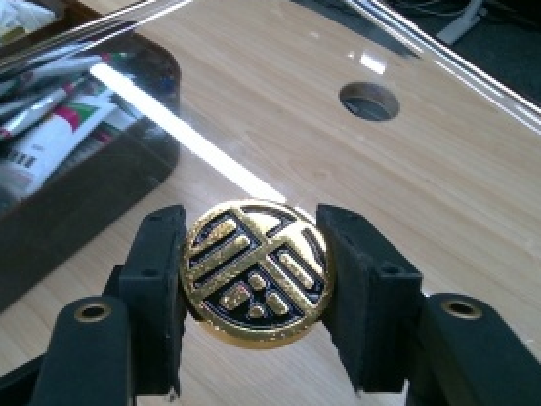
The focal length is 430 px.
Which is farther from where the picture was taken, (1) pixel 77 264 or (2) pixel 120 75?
(2) pixel 120 75

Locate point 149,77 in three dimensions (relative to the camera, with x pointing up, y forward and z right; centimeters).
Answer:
(8.2, 26.8, -7.8)

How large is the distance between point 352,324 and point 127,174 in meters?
0.186

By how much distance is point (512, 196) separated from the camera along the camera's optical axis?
320 mm

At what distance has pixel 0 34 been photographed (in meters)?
0.271

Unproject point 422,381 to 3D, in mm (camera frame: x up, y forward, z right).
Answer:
(-29, 72, 24)

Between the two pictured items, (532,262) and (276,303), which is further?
(532,262)

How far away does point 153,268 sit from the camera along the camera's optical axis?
7.3 cm

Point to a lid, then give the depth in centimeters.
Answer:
[370, 102], 36.1 centimeters

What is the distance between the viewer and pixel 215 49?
14.78 inches

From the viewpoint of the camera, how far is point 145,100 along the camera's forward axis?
27.1 centimetres

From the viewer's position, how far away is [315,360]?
223 millimetres

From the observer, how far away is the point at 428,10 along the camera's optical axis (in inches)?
70.21

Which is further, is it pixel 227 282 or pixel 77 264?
pixel 77 264

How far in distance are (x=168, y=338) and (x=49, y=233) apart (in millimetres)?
163

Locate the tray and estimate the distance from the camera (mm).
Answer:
(43, 217), 193 mm

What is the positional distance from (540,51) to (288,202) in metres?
1.849

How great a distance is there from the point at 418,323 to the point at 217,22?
38.7 cm

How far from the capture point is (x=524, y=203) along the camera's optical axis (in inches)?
12.49
